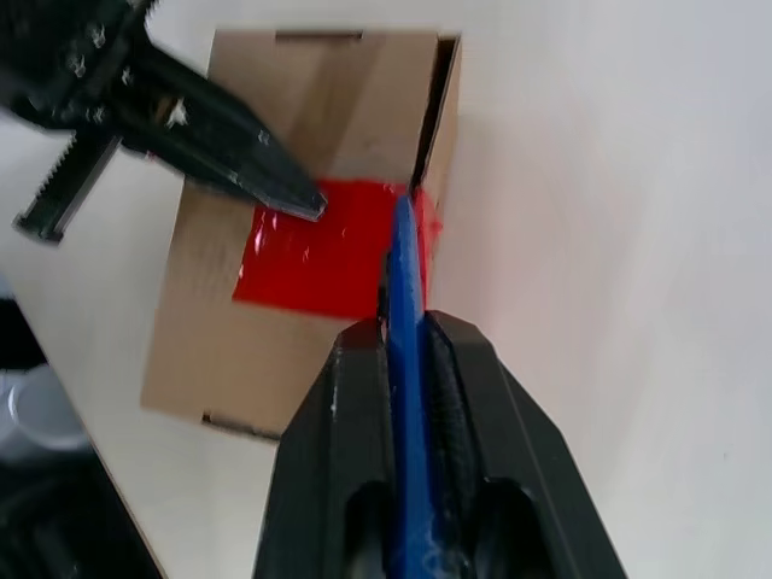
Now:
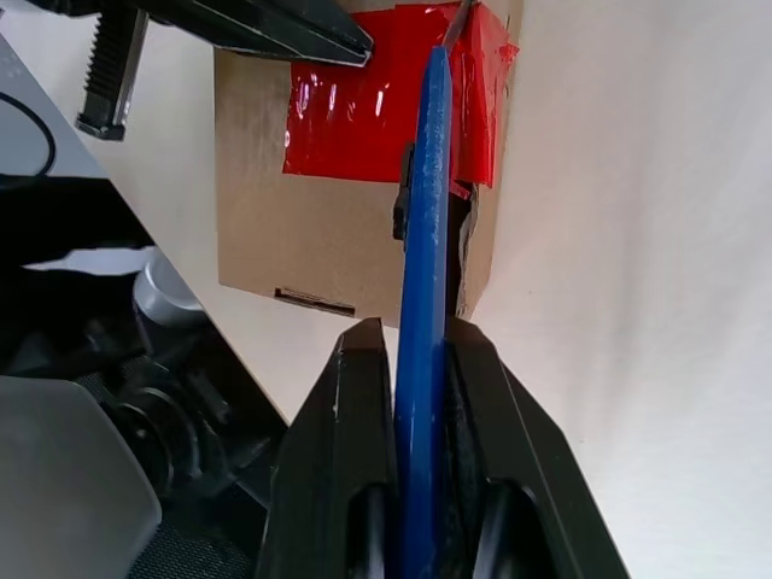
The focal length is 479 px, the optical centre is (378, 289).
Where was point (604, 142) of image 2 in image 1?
[501, 310]
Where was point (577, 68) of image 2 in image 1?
[479, 249]
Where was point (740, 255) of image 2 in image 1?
[609, 413]
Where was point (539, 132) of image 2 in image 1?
[448, 296]
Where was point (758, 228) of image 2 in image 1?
[620, 391]
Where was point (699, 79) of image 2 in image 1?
[568, 270]
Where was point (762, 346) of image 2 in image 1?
[635, 498]
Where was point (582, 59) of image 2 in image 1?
[482, 244]
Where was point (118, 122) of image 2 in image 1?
[59, 230]
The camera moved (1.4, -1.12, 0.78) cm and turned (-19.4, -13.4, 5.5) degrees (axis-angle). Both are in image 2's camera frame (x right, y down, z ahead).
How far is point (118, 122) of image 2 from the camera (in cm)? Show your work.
Same point in image 1: (59, 230)
Lens distortion: small
With the camera's turn undone = (59, 230) rotated by (19.4, 13.4, -5.5) degrees = (170, 96)
Disparity in x = 170 - 118 = 52 px
Pixels from centre = 170 - 378 = -208 px
Depth = (focal length * move right - pixels from centre * move ahead) / disparity = (479 * 1.4 - (-208) * 0.78) / 52 = (670.6 - (-162.24)) / 52 = 832.84 / 52 = 16.0 cm
